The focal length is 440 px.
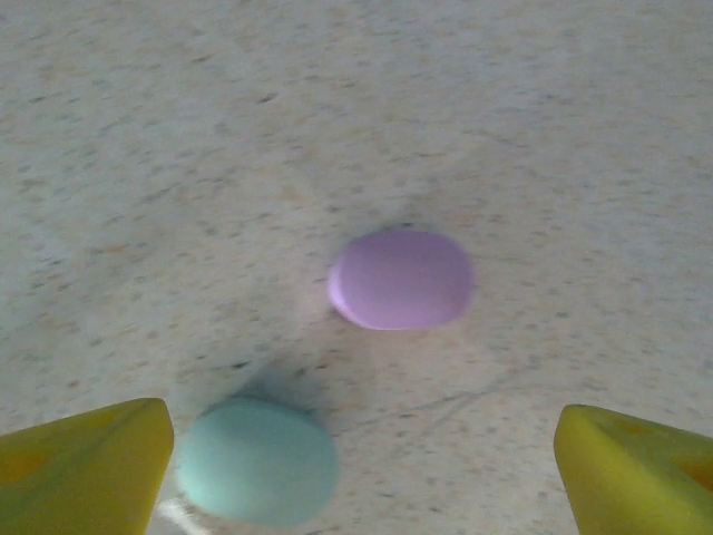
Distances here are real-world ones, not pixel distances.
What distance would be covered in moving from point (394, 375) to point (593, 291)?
0.375 feet

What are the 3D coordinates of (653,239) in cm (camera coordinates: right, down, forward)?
(16.2, -1.5, 23.4)

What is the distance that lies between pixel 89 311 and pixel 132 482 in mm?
117

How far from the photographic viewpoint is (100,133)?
181mm

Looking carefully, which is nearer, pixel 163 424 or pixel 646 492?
pixel 646 492

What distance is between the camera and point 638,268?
230 millimetres

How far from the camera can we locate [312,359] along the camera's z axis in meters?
0.190

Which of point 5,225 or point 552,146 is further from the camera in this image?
point 552,146

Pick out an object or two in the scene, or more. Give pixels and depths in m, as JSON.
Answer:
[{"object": "green case", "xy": [256, 460], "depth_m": 0.155}, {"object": "purple case", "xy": [401, 279], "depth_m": 0.175}]

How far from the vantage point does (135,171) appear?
182 millimetres

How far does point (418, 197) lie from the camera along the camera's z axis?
20.8 centimetres

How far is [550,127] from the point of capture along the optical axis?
0.746 feet

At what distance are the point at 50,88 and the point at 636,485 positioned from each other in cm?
23.1

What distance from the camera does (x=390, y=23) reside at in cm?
21.4

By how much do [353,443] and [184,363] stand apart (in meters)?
0.080

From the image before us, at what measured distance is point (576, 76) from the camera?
234 mm

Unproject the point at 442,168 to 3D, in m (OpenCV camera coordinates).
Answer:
(0.042, -0.048, 0.212)

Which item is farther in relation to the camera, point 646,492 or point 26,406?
point 26,406
